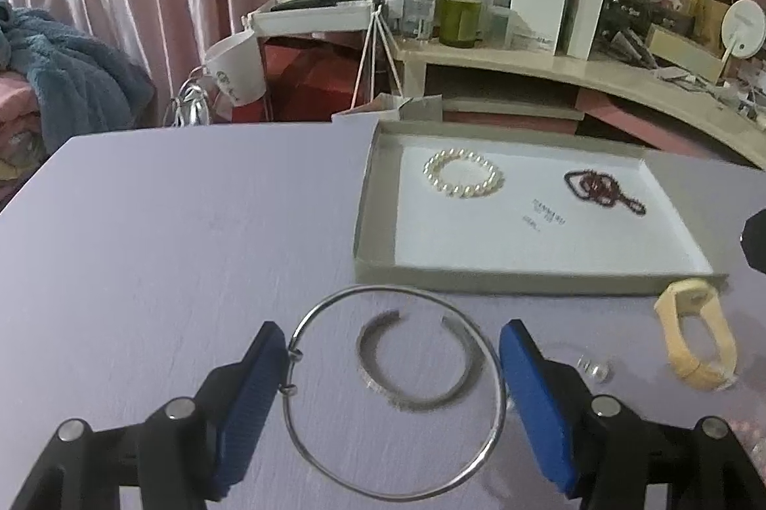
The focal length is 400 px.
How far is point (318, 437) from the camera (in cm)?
18.8
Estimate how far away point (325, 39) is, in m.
0.80
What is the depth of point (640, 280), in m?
0.24
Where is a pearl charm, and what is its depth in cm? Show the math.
Pixel: (452, 155)
Edge pixels: (423, 173), (501, 173)
Size in pixels = 501 - 423 = 78 px
Physical size ~ 7.3 cm
Distance from the camera = focal length * physical size / size in pixels = 400 * 7.3 / 78 = 37.4 cm
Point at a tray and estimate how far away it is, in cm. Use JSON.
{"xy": [528, 237], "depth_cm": 30.5}
